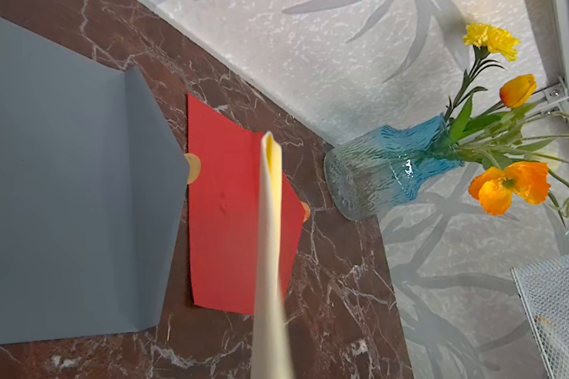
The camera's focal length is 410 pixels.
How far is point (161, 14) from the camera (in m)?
0.507
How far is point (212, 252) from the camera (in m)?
0.411
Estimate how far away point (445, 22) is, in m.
0.599
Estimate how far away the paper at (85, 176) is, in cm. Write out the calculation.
Real size ~ 21.9 cm
Opposite edges: (76, 336), (93, 61)
Size in the image = sqrt((93 - 76)**2 + (336 - 61)**2) = 276 px
Distance = focal length * real size / size in the image = 410 * 21.9 / 276 = 32.5 cm
